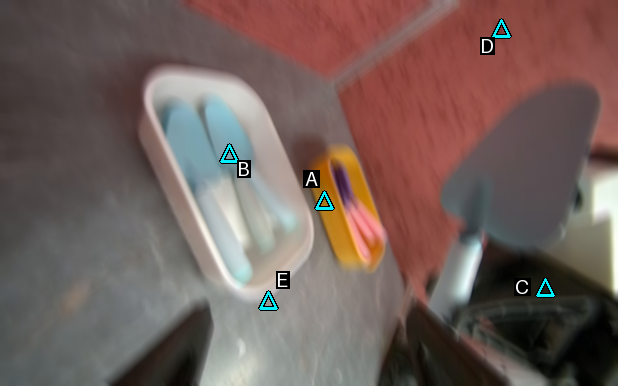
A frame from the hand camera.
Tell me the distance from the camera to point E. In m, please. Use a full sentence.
The image puts point E at a depth of 0.310 m.
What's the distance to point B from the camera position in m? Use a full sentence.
The camera's distance to point B comes out to 0.306 m.
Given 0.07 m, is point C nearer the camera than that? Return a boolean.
false
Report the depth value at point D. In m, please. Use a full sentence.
Point D appears at a camera distance of 0.570 m.
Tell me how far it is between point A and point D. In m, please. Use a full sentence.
From point A to point D it is 0.647 m.
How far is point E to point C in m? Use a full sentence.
Going straight from point E to point C covers 0.283 m.
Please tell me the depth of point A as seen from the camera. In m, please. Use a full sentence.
From the viewpoint of this photo, point A is 0.446 m away.
